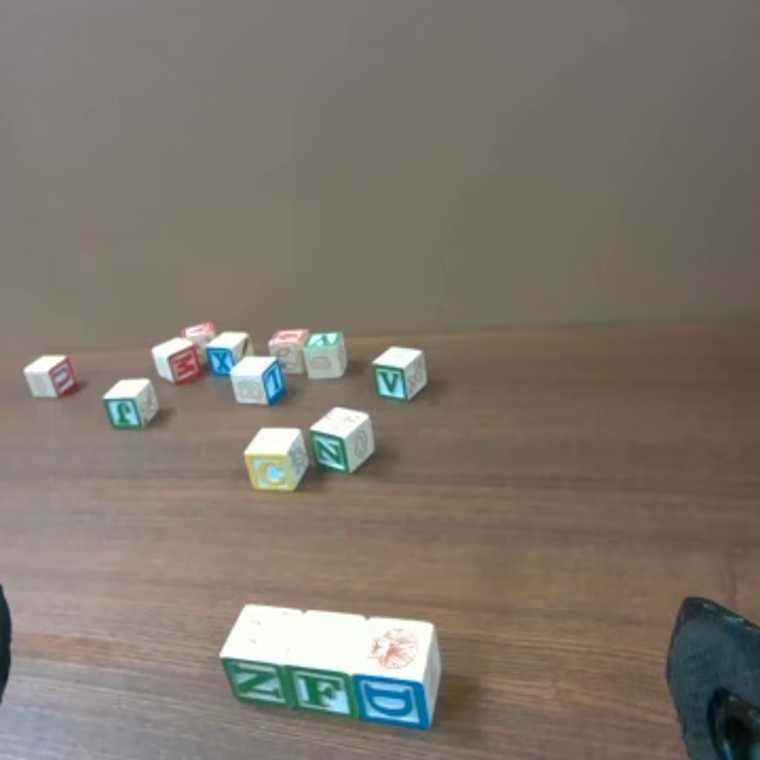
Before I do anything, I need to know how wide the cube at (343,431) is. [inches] 1.6 inches
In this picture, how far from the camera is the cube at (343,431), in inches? Close to 17.5 inches.
